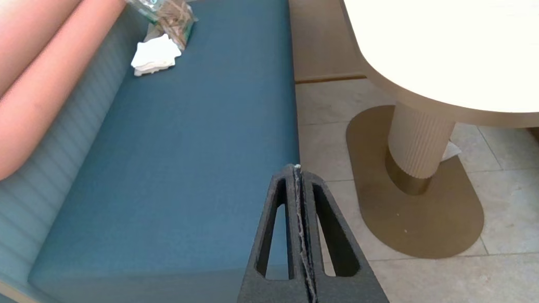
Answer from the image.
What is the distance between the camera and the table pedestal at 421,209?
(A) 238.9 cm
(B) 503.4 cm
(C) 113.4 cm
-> C
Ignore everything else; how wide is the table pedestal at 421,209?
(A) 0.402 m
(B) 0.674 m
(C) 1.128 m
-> A
